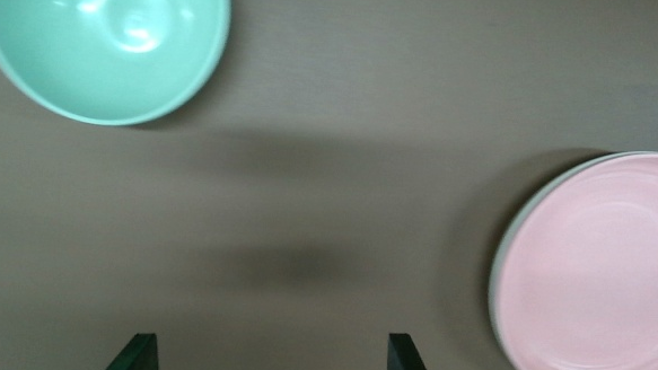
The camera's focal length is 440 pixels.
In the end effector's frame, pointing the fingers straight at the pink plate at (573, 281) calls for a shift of 22.2 cm right and 3.0 cm down.
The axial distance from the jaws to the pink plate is 17.0 cm.
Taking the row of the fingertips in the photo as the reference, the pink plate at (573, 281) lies above it.
